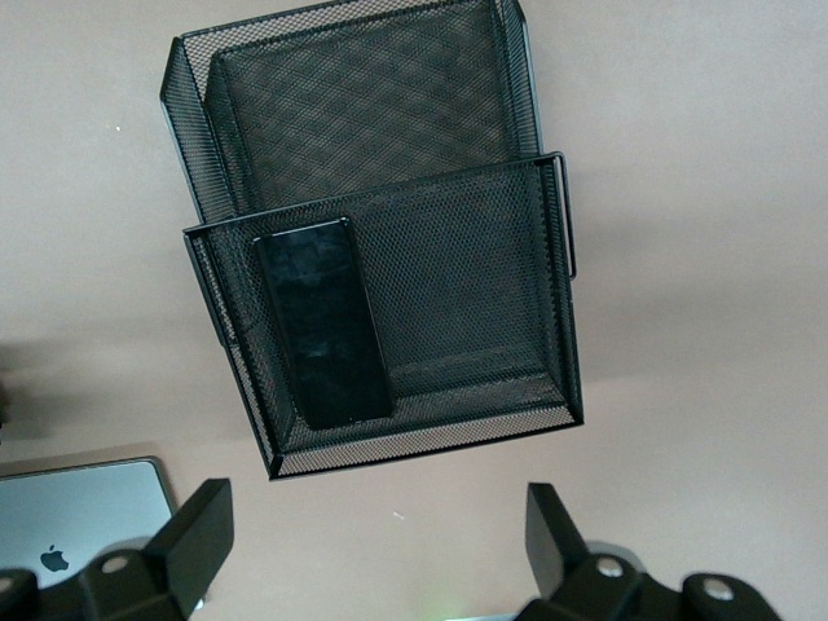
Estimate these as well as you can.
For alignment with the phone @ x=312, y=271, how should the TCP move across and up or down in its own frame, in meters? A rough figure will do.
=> 0.06 m to the left, then 0.07 m up
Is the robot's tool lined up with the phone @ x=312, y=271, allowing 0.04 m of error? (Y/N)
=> N
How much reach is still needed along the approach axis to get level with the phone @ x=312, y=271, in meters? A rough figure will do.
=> 0.20 m
